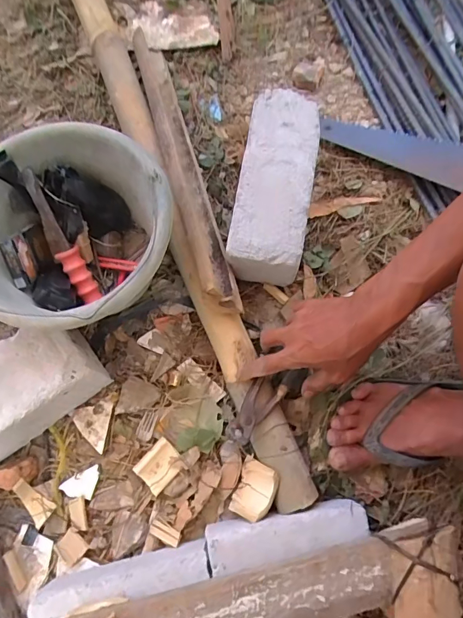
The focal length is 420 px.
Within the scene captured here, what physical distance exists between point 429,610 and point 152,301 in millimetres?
482

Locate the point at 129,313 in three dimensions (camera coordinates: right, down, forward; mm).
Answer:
(-151, 7, 620)

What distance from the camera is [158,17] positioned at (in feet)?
2.456

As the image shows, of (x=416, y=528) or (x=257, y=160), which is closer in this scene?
(x=416, y=528)

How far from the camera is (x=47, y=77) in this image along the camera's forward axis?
0.723m

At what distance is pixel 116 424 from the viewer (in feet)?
1.926

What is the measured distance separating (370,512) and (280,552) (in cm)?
14.1

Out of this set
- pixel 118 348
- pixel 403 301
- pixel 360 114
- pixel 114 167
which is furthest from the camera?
pixel 360 114

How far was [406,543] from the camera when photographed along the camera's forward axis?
1.343 feet

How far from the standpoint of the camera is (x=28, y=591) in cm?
51.5

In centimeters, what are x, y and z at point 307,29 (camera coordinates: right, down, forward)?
(13.8, -50.9, 76.5)

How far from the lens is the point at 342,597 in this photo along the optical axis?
411 mm

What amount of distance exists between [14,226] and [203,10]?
51.7cm

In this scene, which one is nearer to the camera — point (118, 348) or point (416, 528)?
point (416, 528)

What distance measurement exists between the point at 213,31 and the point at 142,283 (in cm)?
52.7

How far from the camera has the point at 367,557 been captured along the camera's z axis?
422 mm

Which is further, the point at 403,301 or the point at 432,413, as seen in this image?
the point at 432,413

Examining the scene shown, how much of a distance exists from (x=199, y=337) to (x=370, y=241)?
0.293 m

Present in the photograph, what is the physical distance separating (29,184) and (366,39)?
61.5 cm

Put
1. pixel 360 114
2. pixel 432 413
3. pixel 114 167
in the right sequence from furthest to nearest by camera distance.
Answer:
1. pixel 360 114
2. pixel 114 167
3. pixel 432 413

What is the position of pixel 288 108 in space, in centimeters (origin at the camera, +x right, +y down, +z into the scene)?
(8.2, -28.7, 60.2)

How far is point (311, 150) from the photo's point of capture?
58.2cm

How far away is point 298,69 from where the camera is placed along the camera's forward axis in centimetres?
71.4
